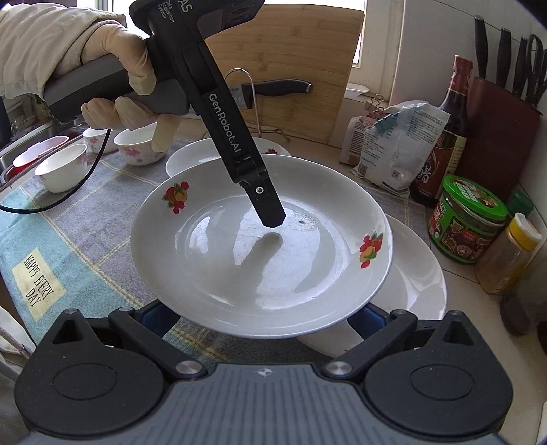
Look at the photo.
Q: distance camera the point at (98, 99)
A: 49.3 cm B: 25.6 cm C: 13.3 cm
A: C
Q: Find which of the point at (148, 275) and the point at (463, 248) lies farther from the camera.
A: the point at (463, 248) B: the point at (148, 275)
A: A
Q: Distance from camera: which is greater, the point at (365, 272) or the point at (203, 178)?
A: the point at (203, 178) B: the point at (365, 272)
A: A
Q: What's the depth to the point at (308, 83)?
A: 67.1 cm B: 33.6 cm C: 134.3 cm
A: B
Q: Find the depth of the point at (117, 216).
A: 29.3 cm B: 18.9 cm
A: A
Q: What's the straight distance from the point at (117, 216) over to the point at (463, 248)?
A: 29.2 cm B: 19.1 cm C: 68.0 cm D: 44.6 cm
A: D
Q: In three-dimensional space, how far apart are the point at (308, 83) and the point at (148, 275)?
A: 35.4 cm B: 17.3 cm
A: A
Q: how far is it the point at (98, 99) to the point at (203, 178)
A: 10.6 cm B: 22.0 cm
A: A
